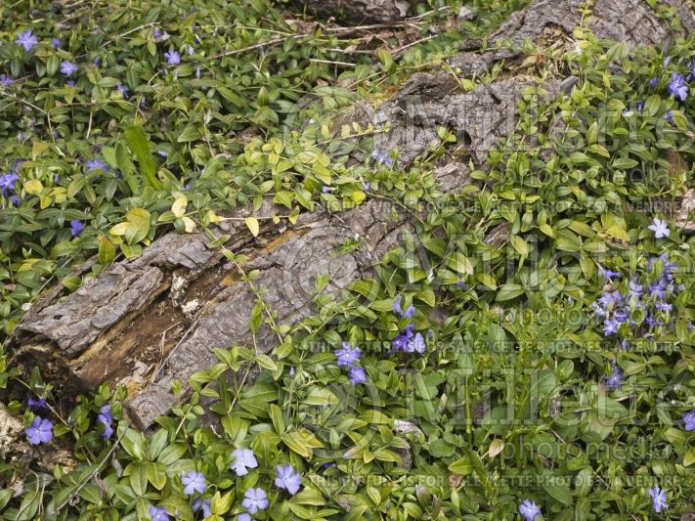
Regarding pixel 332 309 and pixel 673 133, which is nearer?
pixel 332 309

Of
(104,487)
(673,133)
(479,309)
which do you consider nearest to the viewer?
(104,487)

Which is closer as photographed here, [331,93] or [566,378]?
[566,378]

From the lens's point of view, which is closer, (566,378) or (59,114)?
(566,378)

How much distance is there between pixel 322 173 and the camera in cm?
344

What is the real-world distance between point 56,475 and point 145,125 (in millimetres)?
2124

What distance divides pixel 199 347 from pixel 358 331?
0.66 m

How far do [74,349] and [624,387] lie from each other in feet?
7.40

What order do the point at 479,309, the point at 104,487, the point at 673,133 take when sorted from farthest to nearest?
the point at 673,133
the point at 479,309
the point at 104,487

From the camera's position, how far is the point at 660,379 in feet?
10.6

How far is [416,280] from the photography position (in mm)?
3271

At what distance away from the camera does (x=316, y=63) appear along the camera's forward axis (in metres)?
4.55

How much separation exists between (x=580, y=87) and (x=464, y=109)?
27.6 inches

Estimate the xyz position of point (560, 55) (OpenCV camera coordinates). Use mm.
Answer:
(1172, -1129, 4105)

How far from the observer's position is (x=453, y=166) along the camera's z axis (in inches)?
143

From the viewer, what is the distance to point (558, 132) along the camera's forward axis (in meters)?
3.81

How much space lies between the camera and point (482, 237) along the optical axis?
11.5ft

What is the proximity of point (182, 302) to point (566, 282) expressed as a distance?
5.86 ft

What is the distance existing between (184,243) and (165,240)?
0.32ft

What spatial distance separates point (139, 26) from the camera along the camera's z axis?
4543 mm

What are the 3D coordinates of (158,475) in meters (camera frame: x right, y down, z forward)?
(-0.67, 0.76, 2.64)

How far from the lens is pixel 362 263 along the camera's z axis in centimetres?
327

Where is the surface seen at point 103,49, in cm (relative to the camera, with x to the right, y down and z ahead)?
(-146, -127, 446)
